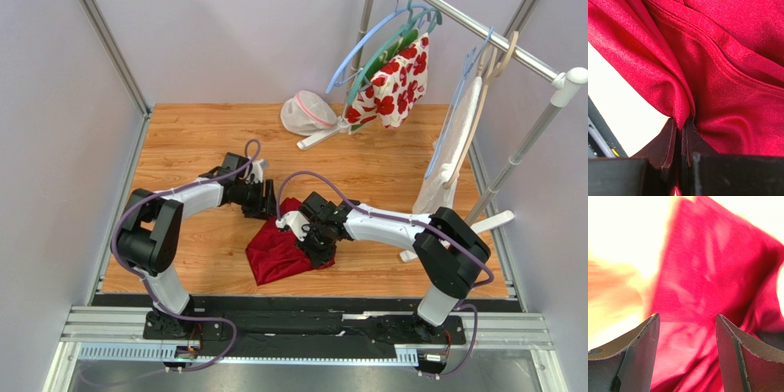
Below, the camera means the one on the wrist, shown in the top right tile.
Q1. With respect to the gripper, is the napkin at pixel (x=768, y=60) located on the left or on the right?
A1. right

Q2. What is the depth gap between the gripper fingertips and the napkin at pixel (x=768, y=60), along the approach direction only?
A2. approx. 0.5 inches

